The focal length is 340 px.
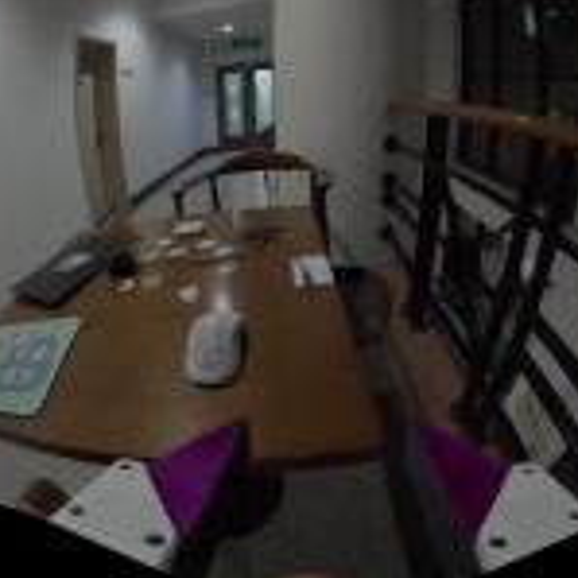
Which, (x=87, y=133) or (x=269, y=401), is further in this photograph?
(x=87, y=133)

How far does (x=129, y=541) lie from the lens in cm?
6.1

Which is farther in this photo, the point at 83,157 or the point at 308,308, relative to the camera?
the point at 83,157

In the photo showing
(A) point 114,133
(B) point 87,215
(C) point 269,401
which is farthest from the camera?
(A) point 114,133

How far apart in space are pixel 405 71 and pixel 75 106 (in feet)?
9.811

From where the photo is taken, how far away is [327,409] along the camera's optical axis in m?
0.327

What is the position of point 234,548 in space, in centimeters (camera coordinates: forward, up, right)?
(72.5, -71.3, -17.5)

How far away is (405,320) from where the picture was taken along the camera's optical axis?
4.910 feet

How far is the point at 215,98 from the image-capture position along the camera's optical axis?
621.7 cm

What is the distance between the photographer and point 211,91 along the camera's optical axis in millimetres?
6122

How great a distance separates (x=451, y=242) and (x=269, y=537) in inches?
41.22

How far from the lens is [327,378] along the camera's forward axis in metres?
0.367

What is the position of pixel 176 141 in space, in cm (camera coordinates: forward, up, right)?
(526.0, 253.8, -199.6)

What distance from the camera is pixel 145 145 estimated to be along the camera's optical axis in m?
4.118

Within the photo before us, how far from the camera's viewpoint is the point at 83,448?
0.280 meters

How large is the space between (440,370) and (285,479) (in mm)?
724

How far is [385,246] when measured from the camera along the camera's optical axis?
6.091 ft

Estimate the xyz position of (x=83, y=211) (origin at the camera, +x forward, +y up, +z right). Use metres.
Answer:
(2.740, 0.746, -1.984)

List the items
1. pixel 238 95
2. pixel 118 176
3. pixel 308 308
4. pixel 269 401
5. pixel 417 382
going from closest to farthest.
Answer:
pixel 269 401 < pixel 308 308 < pixel 417 382 < pixel 118 176 < pixel 238 95

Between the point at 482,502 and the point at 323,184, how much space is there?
1.164m

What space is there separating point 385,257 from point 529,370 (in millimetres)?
1340

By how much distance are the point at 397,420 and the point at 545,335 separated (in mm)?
662

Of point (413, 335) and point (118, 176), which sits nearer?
point (413, 335)
